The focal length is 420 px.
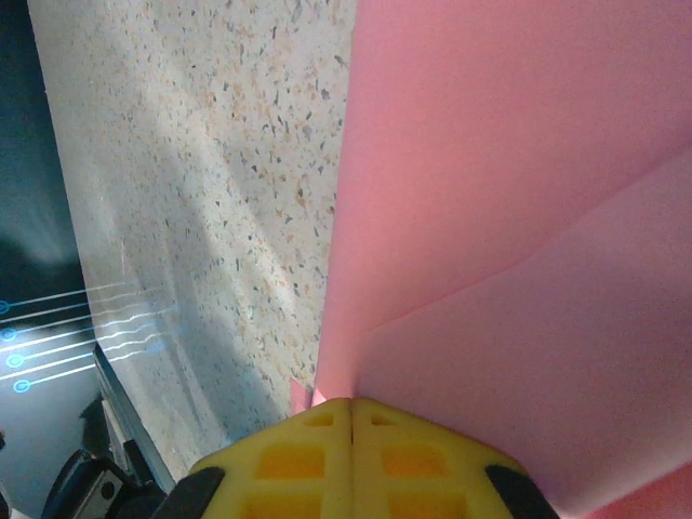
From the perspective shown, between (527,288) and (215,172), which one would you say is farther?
(215,172)

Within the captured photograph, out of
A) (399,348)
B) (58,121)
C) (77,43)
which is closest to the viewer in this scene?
(399,348)

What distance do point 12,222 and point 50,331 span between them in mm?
148

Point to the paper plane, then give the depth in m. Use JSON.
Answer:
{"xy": [509, 216], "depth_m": 0.059}

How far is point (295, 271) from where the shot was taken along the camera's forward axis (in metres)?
0.11

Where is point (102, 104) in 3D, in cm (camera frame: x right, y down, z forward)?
(-14.7, -9.6, 25.1)

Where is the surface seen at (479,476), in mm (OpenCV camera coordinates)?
(19, 31, 61)

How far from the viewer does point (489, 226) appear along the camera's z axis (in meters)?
0.06

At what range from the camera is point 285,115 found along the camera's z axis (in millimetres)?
100

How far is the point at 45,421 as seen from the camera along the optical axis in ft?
1.87

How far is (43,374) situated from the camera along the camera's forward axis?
22.02 inches

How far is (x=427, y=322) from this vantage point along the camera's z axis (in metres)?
0.07

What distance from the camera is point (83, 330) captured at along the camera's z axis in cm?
57.8

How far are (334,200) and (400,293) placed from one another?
0.087ft

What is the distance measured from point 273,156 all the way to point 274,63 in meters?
0.02

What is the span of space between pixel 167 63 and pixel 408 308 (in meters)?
0.14

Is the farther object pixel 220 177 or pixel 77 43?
pixel 77 43

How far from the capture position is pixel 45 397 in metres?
0.57
